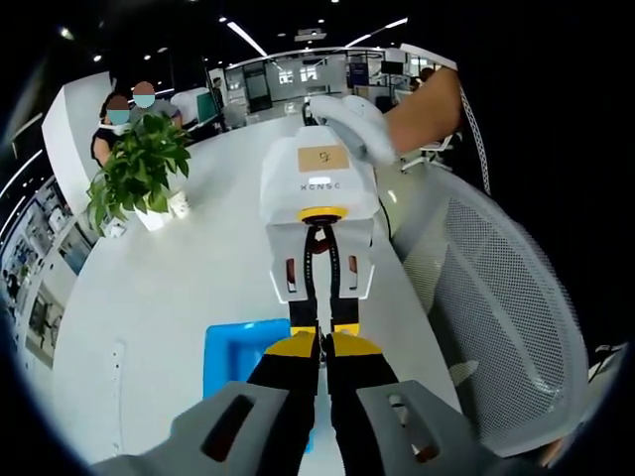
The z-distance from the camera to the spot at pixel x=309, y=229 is 16.2 centimeters.
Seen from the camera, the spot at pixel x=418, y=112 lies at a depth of 21.2 centimeters.
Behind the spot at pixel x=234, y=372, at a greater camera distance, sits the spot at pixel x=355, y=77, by 372.5 centimeters.
